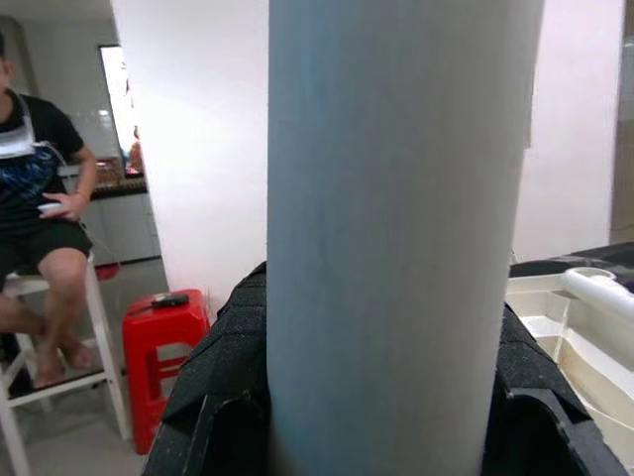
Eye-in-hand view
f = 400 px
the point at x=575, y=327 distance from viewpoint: 40.1 centimeters
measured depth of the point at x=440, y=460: 5.8 centimeters
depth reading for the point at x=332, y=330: 5.5 centimeters
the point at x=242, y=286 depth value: 7.8 centimeters
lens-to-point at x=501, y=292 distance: 6.2 centimeters
